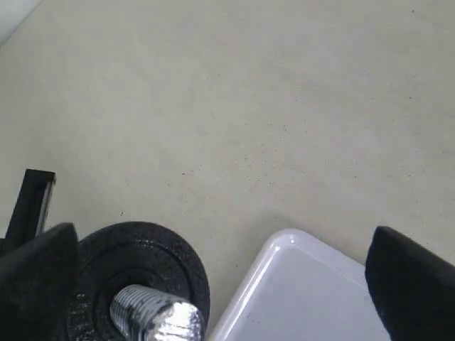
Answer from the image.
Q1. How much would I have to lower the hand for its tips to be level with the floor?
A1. approx. 25.2 cm

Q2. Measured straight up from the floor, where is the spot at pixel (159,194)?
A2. approx. 0.0 cm

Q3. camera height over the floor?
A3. approx. 36.5 cm

